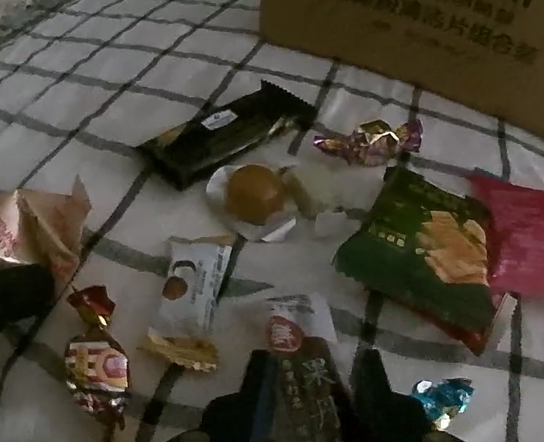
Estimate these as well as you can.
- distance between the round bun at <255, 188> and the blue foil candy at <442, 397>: 10.7 centimeters
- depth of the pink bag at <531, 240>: 15.4 centimeters
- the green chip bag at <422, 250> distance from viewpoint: 12.9 centimeters
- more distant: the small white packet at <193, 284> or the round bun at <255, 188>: The round bun
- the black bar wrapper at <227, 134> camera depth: 20.1 centimeters
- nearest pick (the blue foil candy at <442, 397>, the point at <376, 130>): The blue foil candy at <442, 397>
